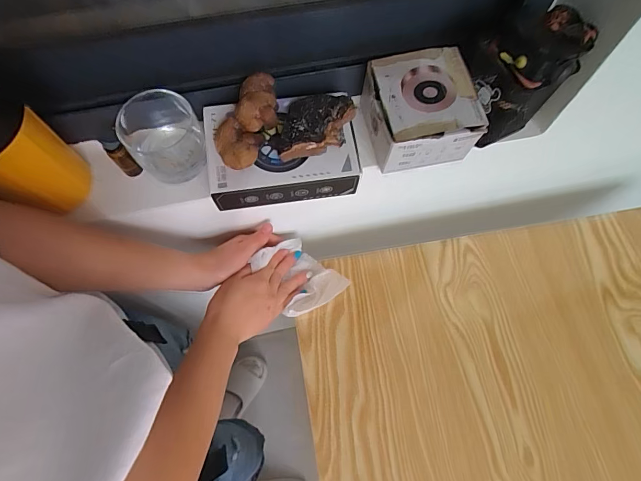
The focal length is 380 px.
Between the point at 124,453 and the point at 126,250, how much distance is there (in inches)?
8.73

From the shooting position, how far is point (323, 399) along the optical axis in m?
0.468

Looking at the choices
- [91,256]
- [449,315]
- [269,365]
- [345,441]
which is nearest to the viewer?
[91,256]

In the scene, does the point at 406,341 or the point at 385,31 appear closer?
the point at 385,31

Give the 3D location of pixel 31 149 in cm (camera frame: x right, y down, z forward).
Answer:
(-24.7, -7.8, 32.8)

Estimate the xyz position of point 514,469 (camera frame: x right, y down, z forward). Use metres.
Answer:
(0.218, 0.258, 0.432)

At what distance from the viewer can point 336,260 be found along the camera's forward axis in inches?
20.86

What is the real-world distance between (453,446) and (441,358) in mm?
97

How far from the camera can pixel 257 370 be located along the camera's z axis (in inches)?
46.46

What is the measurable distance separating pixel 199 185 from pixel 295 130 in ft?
0.409

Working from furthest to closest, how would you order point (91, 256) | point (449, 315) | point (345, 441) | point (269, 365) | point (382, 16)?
point (269, 365) > point (449, 315) > point (345, 441) > point (382, 16) > point (91, 256)

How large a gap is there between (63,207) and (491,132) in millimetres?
460

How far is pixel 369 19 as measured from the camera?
1.308 feet

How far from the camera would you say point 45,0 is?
24.28 inches

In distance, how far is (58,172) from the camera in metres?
0.362

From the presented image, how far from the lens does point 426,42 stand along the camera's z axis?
1.355 ft

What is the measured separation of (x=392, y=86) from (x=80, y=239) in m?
0.332

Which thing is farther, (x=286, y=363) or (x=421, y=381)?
(x=286, y=363)

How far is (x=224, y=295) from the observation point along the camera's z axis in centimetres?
44.2

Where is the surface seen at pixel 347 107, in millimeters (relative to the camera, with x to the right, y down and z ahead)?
(26, -127, 367)

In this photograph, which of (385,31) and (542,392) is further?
(542,392)

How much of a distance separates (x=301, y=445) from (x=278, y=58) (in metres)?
1.105

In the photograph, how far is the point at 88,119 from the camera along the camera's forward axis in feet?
1.244
